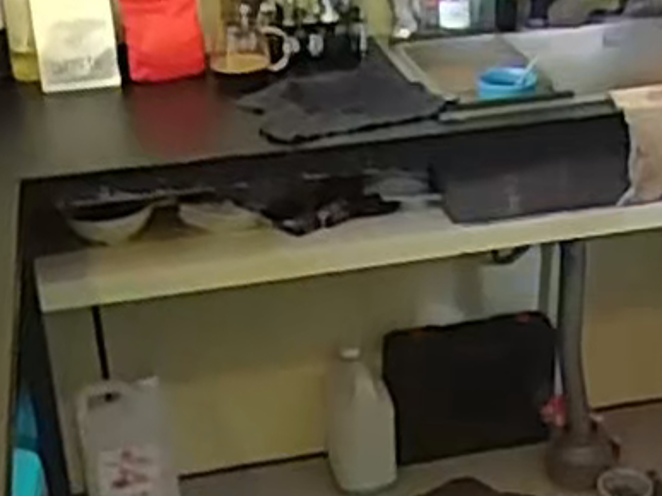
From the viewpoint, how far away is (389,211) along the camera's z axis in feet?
6.741

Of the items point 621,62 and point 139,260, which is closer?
point 139,260

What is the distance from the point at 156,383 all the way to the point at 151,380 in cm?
1.4

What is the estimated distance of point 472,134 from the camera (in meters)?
1.936

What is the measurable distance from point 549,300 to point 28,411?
1198 mm

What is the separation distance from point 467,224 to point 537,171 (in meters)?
0.148

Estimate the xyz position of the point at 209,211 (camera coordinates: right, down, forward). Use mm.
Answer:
(-195, -60, 1960)

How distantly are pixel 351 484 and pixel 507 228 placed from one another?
95.4cm

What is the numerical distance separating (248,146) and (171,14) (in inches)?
12.91

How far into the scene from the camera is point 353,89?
193.7 cm

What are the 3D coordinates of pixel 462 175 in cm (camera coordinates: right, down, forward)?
(21.9, -12.1, 200.4)

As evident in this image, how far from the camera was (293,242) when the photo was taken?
2.015 m

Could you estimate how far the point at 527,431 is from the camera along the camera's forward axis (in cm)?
285.0

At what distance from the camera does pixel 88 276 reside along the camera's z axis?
192.8 cm

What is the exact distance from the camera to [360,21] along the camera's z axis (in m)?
2.184

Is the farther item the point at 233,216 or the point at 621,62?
the point at 621,62

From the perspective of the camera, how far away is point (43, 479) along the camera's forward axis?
2.056 meters

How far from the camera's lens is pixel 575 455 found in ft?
8.784

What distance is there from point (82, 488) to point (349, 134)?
1091 millimetres

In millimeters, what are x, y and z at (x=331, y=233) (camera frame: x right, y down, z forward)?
(0, -25, 2026)
